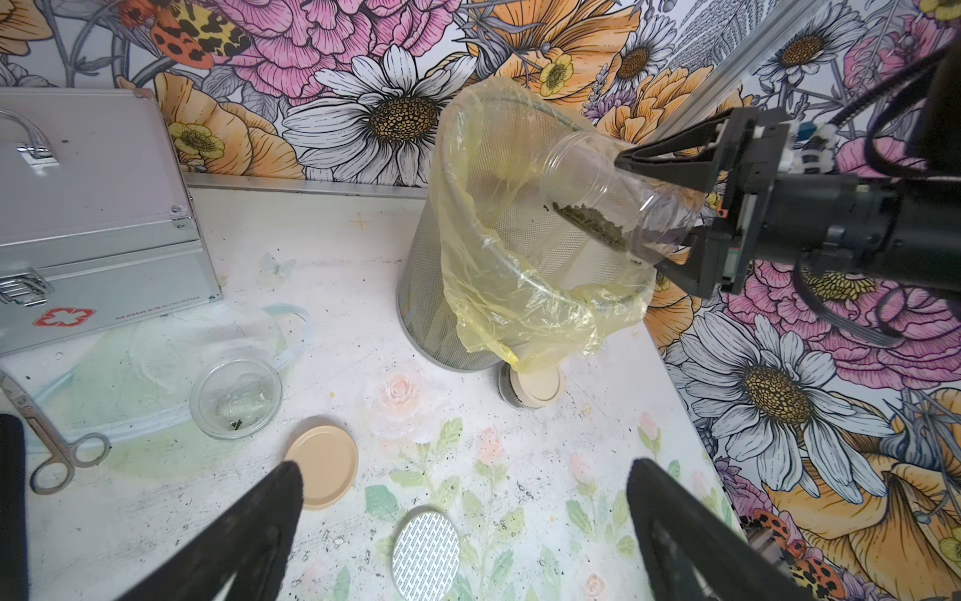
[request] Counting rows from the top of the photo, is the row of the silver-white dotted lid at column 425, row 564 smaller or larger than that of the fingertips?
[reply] Larger
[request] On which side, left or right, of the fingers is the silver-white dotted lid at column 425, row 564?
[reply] Left
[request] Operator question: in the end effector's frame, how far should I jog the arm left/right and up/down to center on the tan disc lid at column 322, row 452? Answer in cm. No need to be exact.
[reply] Left: 17 cm and down: 24 cm
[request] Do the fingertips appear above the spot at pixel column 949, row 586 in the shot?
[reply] Yep
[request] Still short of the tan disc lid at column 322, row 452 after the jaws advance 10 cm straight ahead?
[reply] Yep
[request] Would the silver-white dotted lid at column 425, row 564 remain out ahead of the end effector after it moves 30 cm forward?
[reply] Nope
